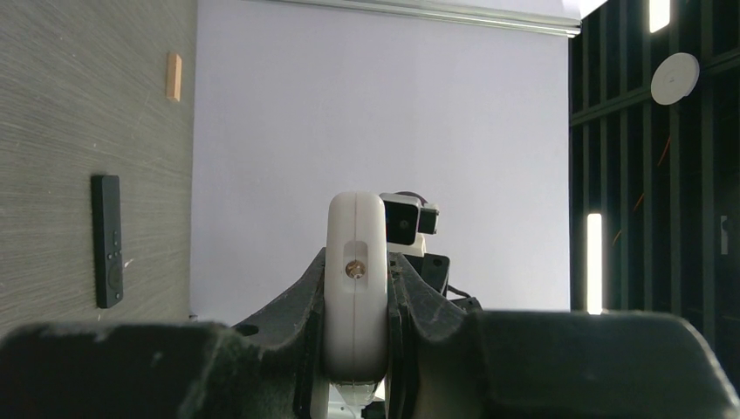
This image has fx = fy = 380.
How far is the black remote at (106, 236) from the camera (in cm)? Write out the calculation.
True span ≈ 15.0 cm
Edge pixels: (104, 175), (110, 307)
Apparent span = sqrt((110 - 104)^2 + (307 - 175)^2) = 132 px
Depth = focal length * true span / apparent span = 380 * 15.0 / 132 = 43.2 cm
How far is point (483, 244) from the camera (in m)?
0.931
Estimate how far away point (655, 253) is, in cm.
200.9
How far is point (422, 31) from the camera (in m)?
0.908
